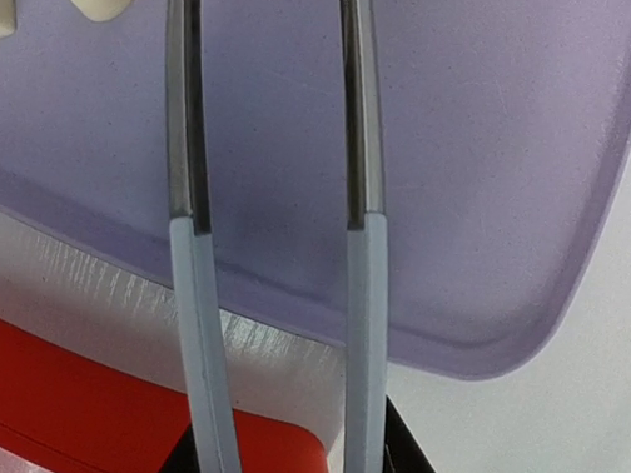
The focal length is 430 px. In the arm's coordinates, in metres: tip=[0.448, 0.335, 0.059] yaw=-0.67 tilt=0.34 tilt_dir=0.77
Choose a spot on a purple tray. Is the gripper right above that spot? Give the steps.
Purple tray: pixel (517, 3)
Spot straight below the gripper: (286, 337)
Gap right in the picture: about 0.087 m
Gap up in the picture: about 0.117 m
Picture right, in the arm's axes = (cos(yaw), sin(yaw)) = (cos(-0.67), sin(-0.67)) = (0.784, -0.621)
Picture up, in the arm's axes = (-sin(yaw), cos(yaw)) = (0.621, 0.784)
Move = gap right * picture right + gap up * picture up = 0.087 * (0.784, -0.621) + 0.117 * (0.621, 0.784) = (0.141, 0.038) m
Goal = tip + move = (0.448, 0.335) + (0.141, 0.038) = (0.589, 0.373) m
Distance to move = sqrt(0.141^2 + 0.038^2) = 0.146 m
Lined up (within 0.02 m)? 0.146 >= 0.02, so no
